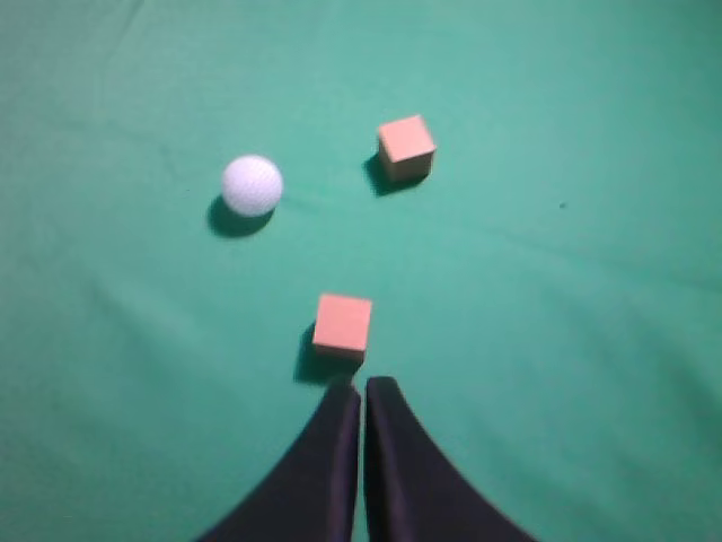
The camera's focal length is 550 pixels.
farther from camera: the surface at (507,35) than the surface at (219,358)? Yes.
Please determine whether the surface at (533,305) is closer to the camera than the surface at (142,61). Yes.
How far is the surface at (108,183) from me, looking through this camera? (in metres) 0.397
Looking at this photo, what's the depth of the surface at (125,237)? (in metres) 0.378
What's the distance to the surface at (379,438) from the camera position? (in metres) 0.090
